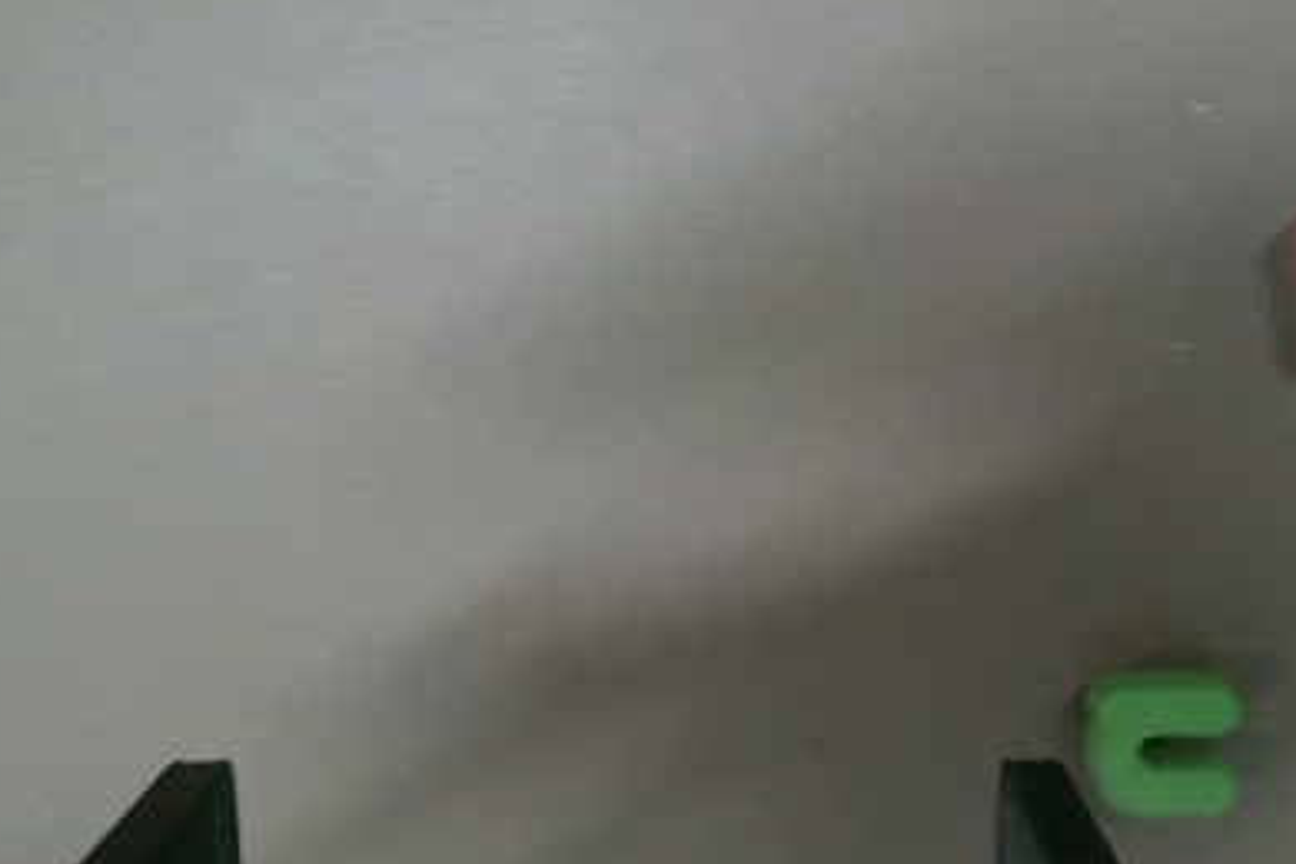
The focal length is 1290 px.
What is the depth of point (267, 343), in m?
0.22
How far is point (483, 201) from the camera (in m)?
0.22
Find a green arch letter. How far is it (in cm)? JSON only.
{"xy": [1161, 742], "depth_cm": 22.5}
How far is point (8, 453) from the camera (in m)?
0.22
